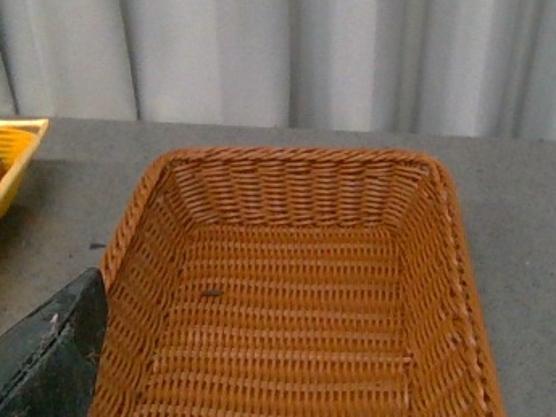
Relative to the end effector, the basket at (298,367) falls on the left.
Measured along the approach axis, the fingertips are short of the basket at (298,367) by 0.211 metres.
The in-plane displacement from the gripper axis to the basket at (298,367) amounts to 0.013 metres to the left and 0.266 metres down.
